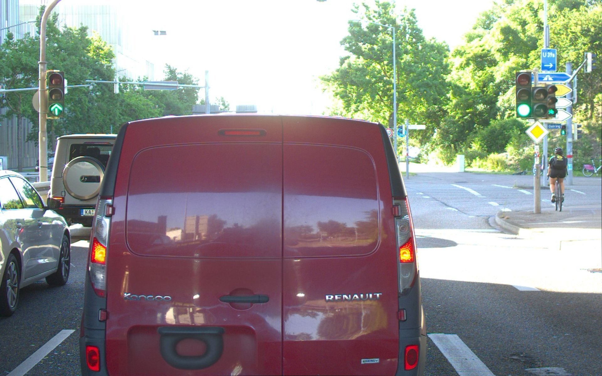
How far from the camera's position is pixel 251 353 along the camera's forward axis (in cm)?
501

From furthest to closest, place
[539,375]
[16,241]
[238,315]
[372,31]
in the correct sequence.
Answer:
[372,31] → [16,241] → [539,375] → [238,315]

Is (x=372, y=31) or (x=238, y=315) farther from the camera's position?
(x=372, y=31)

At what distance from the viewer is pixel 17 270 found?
33.6 feet

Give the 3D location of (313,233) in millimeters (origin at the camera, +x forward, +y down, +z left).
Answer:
(5119, 235, -68)

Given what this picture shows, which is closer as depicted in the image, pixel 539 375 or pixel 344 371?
pixel 344 371

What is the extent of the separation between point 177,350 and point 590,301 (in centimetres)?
772

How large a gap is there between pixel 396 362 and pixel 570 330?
5.15 meters

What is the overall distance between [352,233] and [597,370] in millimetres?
3626

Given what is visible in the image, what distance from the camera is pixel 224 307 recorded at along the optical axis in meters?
5.07

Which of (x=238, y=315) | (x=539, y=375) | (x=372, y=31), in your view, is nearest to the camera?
(x=238, y=315)

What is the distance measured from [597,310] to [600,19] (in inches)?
2404

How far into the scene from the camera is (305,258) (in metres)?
5.12

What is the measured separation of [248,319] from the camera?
508 cm

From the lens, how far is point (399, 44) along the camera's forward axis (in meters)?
70.5

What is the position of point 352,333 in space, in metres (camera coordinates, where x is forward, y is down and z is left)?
(5.10, 0.70, -0.25)

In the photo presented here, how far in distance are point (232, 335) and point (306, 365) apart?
377 millimetres

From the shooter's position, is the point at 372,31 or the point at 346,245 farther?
the point at 372,31

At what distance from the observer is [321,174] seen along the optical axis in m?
5.16

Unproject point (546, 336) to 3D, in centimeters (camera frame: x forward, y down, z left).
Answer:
(942, 133, -217)

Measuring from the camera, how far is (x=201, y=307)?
16.7 feet

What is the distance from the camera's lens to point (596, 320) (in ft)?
34.2

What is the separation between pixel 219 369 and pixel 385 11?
233 feet
